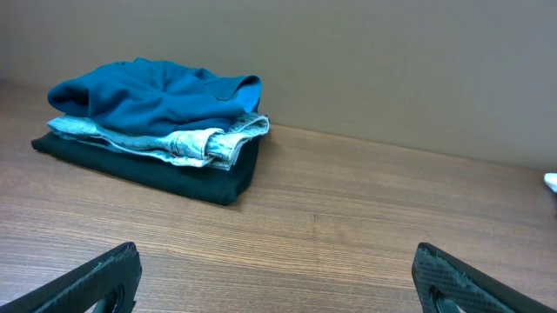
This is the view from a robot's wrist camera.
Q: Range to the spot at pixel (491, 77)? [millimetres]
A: Estimated at 565 millimetres.
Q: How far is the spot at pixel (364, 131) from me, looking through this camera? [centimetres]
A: It's about 63.3 centimetres away.
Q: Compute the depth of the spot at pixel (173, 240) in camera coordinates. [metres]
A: About 0.305 metres from the camera.
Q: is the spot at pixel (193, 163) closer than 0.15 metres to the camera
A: no
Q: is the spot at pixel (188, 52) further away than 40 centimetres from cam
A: yes
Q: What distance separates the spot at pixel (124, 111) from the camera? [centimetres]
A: I'd estimate 35.5 centimetres.
